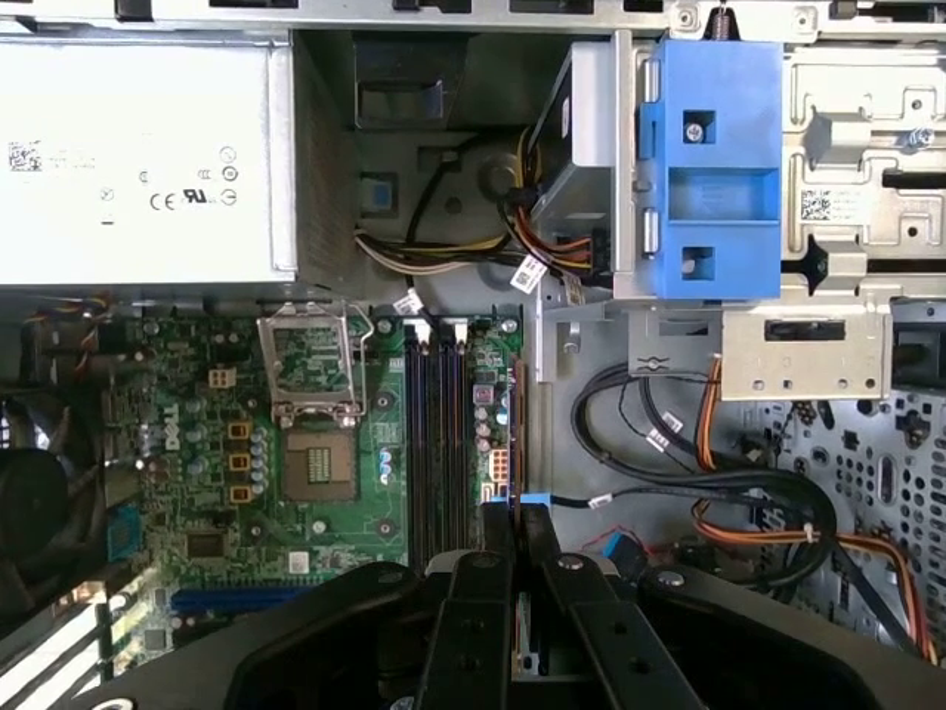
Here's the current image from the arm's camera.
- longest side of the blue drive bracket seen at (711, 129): 3.2 in
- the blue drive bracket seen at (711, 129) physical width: 1.8 in
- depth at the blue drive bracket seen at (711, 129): 7.3 in
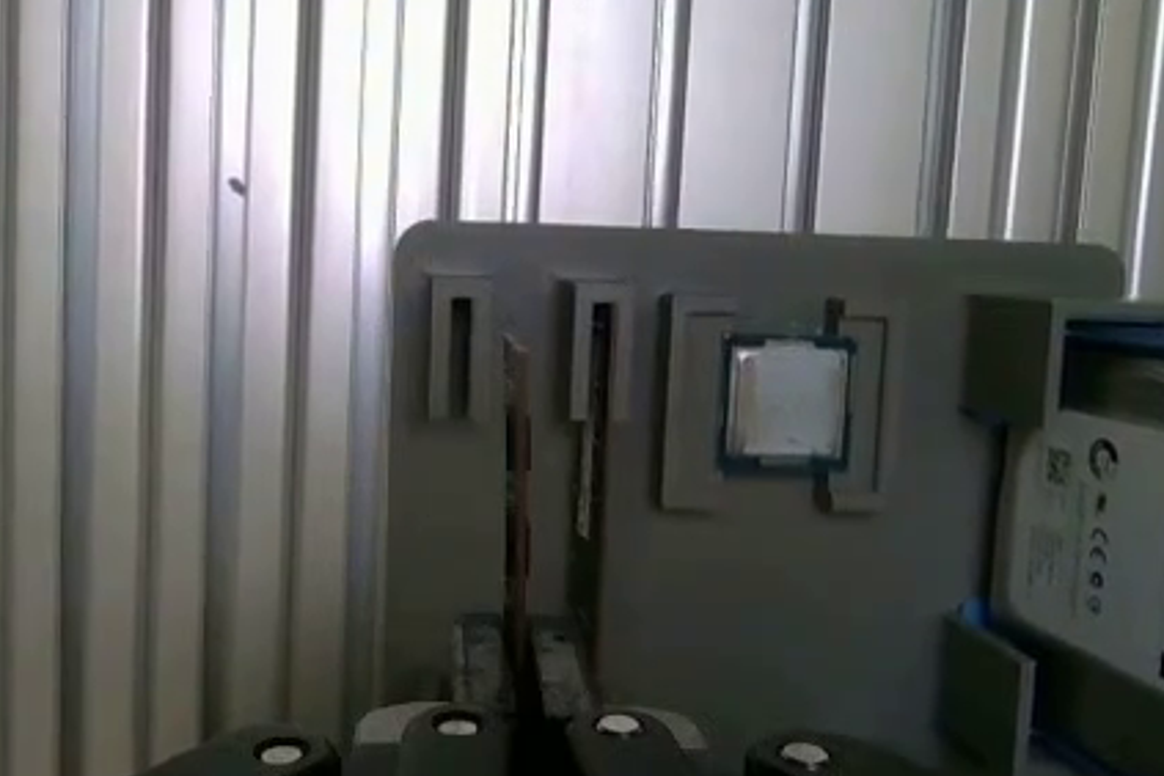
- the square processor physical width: 1.3 in
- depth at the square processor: 11.4 in
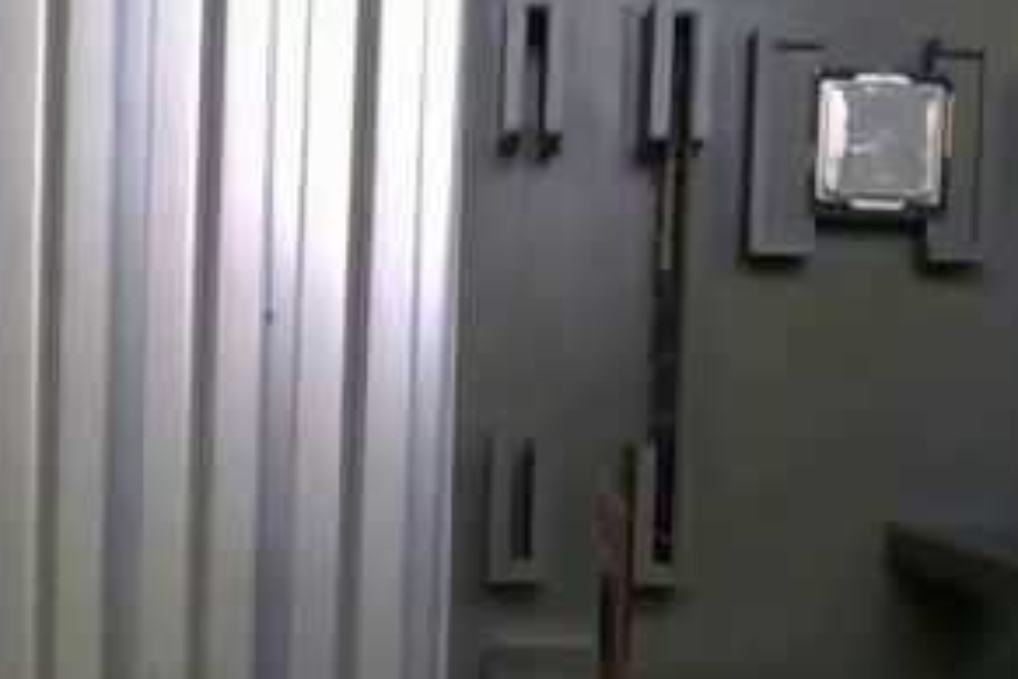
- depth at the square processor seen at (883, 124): 13.7 in
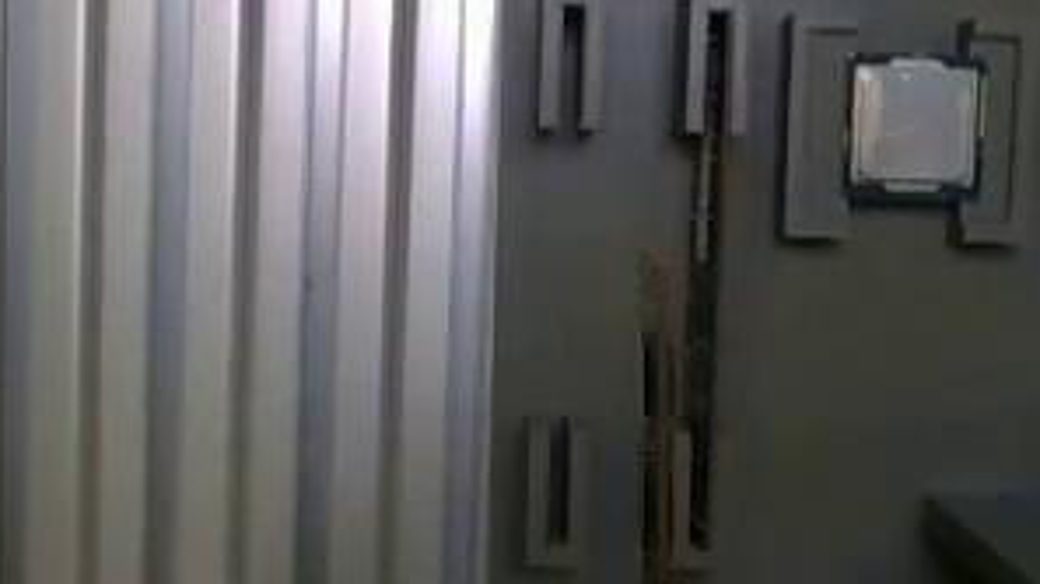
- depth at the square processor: 13.8 in
